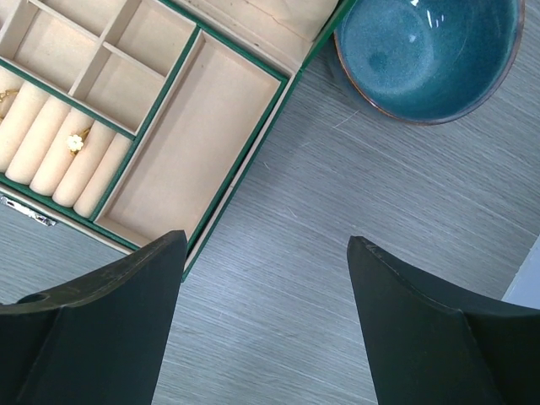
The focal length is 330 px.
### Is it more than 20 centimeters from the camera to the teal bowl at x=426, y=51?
Yes

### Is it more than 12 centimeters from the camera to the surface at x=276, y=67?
Yes

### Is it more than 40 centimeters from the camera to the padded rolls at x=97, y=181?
No

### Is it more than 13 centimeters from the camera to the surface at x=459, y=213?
Yes

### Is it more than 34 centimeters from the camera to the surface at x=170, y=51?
No

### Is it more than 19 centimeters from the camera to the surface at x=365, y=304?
No

